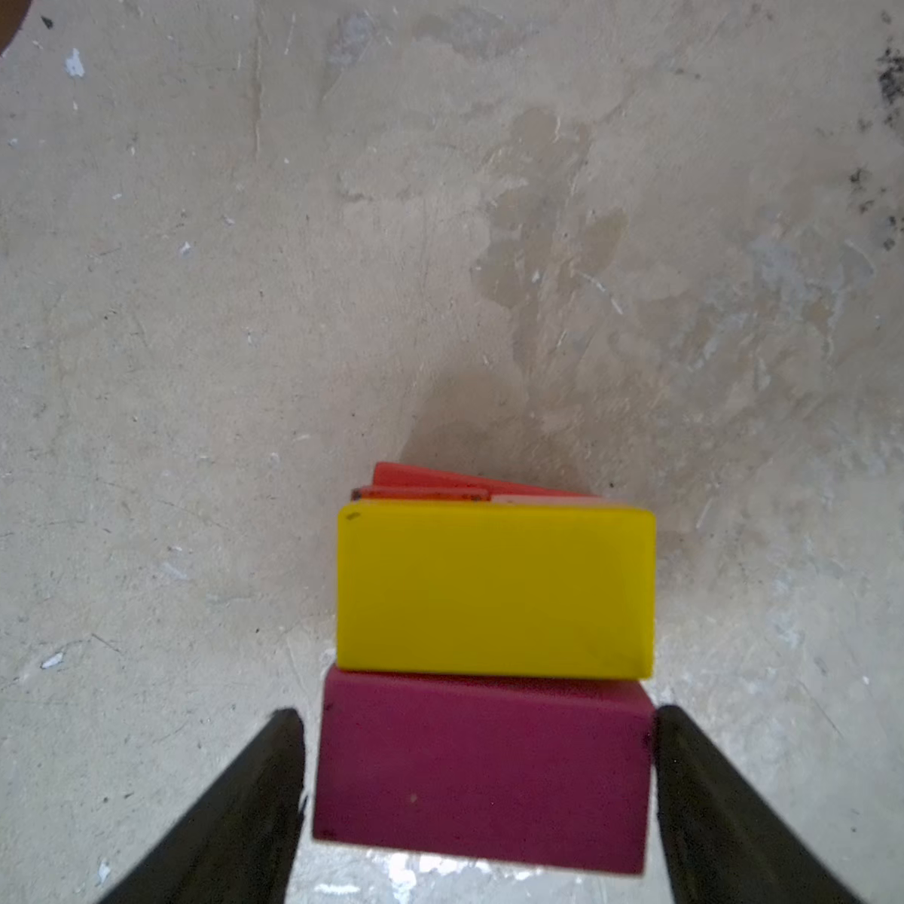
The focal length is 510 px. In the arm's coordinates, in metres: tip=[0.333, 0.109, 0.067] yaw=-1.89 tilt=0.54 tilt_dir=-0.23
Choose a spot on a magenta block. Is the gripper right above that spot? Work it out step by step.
Magenta block: at (481, 774)
Spot straight below the gripper: (470, 740)
Error right in the picture ≈ 0.002 m
Error up in the picture ≈ -0.003 m
Picture right, in the arm's axes = (cos(yaw), sin(yaw)) = (cos(-1.89), sin(-1.89)) = (-0.314, -0.949)
Picture up, in the arm's axes = (-sin(yaw), cos(yaw)) = (0.949, -0.314)
Move = error right · picture right + error up · picture up = 0.002 · (-0.314, -0.949) + (-0.003) · (0.949, -0.314) = (-0.003, -0.001) m
New position = tip + move = (0.333, 0.109) + (-0.003, -0.001) = (0.330, 0.108) m
Distance to move = √((-0.003)² + (-0.001)²) = 0.003 m
Lined up (within 0.02 m)? 0.003 < 0.02, so yes
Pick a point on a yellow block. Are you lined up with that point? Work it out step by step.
Yellow block: at (493, 590)
Spot straight below the gripper: (470, 740)
Error right in the picture ≈ 0.005 m
Error up in the picture ≈ 0.027 m
Picture right, in the arm's axes = (cos(yaw), sin(yaw)) = (cos(-1.89), sin(-1.89)) = (-0.314, -0.949)
Picture up, in the arm's axes = (-sin(yaw), cos(yaw)) = (0.949, -0.314)
Move = error right · picture right + error up · picture up = 0.005 · (-0.314, -0.949) + 0.027 · (0.949, -0.314) = (0.024, -0.013) m
New position = tip + move = (0.333, 0.109) + (0.024, -0.013) = (0.357, 0.096) m
Distance to move = √(0.024² + (-0.013)²) = 0.027 m
Lined up (within 0.02 m)? 0.027 ≥ 0.02, so no
